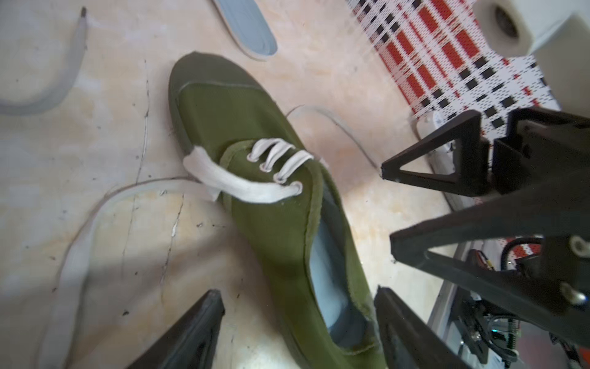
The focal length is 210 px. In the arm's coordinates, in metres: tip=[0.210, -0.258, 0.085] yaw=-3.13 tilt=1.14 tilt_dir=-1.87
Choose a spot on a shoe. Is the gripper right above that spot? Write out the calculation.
Shoe: pixel (277, 187)
Going straight down, the gripper lands at: (239, 308)
Error right in the picture ≈ -0.013 m, ignoring height (the point only appears right of the landing spot because of the viewpoint)
Error up in the picture ≈ 0.052 m
Picture right, in the arm's axes = (cos(yaw), sin(yaw)) = (cos(-3.13), sin(-3.13)) = (-1.000, -0.012)
Picture up, in the arm's axes = (-sin(yaw), cos(yaw)) = (0.012, -1.000)
Move = error right × picture right + error up × picture up = -0.013 × (-1.000, -0.012) + 0.052 × (0.012, -1.000) = (0.014, -0.052) m
New position = tip + move = (0.210, -0.258) + (0.014, -0.052) = (0.224, -0.310) m
Distance to move = √(0.014² + (-0.052)²) = 0.054 m
Lined up (within 0.02 m)? 0.054 ≥ 0.02, so no
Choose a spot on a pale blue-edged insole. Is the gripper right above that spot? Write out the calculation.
Pale blue-edged insole: pixel (244, 19)
Going straight down, the gripper lands at: (239, 308)
Error right in the picture ≈ -0.050 m, ignoring height (the point only appears right of the landing spot because of the viewpoint)
Error up in the picture ≈ 0.310 m
Picture right, in the arm's axes = (cos(yaw), sin(yaw)) = (cos(-3.13), sin(-3.13)) = (-1.000, -0.012)
Picture up, in the arm's axes = (-sin(yaw), cos(yaw)) = (0.012, -1.000)
Move = error right × picture right + error up × picture up = -0.050 × (-1.000, -0.012) + 0.310 × (0.012, -1.000) = (0.054, -0.309) m
New position = tip + move = (0.210, -0.258) + (0.054, -0.309) = (0.264, -0.567) m
Distance to move = √(0.054² + (-0.309)²) = 0.314 m
Lined up (within 0.02 m)? 0.314 ≥ 0.02, so no
